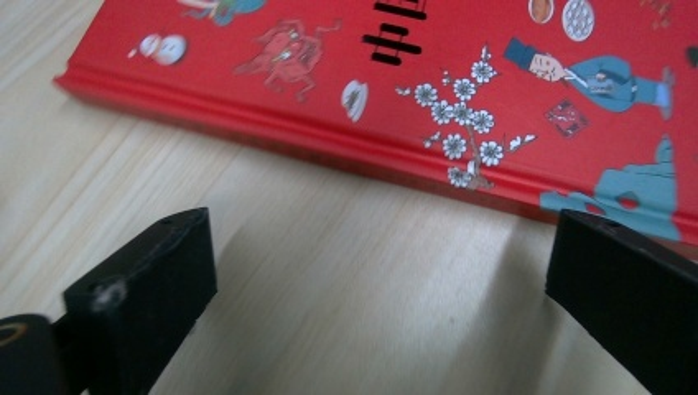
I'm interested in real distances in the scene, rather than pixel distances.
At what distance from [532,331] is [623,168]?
0.052 metres

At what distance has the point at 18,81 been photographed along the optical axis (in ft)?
0.373

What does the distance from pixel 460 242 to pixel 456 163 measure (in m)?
0.023

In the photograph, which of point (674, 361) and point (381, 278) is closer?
point (674, 361)

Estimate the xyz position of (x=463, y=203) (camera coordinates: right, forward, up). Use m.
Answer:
(0.034, 0.105, -0.002)

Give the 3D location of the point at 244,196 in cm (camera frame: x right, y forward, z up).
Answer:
(-3.0, 10.4, 0.0)

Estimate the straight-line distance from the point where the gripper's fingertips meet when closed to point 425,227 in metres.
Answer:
0.016

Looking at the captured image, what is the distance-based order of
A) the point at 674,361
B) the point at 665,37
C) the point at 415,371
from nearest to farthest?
the point at 674,361 < the point at 415,371 < the point at 665,37

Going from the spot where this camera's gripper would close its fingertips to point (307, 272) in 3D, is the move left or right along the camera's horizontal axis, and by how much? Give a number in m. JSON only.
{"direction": "left", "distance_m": 0.021}

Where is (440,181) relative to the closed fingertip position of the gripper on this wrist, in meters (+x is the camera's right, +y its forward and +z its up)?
(0.016, -0.015, 0.012)

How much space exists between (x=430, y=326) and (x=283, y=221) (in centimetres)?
5.0

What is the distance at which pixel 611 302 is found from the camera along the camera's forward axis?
0.070 m

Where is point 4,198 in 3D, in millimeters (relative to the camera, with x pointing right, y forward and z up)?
(-99, 102, 0)

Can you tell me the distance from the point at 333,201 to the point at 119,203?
0.203 feet

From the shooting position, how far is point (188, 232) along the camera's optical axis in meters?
0.073

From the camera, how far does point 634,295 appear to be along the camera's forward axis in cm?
6.5

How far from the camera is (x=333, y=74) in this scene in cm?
10.5

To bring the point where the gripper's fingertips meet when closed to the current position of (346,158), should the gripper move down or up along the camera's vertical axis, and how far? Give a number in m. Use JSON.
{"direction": "up", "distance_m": 0.018}

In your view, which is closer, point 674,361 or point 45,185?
point 674,361

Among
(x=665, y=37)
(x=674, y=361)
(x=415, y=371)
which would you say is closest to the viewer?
(x=674, y=361)

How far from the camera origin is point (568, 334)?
9.5cm

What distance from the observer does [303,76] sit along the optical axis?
105mm

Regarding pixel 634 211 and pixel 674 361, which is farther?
pixel 634 211

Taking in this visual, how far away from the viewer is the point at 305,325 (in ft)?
0.311

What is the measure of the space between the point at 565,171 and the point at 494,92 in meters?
0.030

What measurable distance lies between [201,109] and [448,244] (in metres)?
0.080

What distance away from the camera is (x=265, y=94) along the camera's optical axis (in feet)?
0.337
